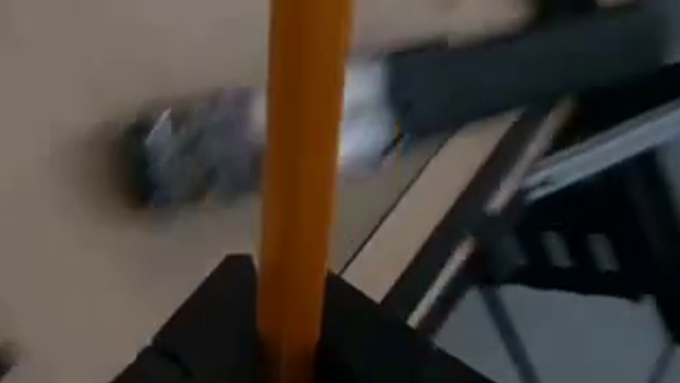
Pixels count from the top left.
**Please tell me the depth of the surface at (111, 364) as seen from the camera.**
17.4 centimeters

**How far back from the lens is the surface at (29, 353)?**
15.9 centimeters

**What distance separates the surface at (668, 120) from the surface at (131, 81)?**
48.9 centimeters

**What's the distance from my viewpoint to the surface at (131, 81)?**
18.0 centimeters

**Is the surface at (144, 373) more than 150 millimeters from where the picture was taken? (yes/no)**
no

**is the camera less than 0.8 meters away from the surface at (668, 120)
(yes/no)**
yes

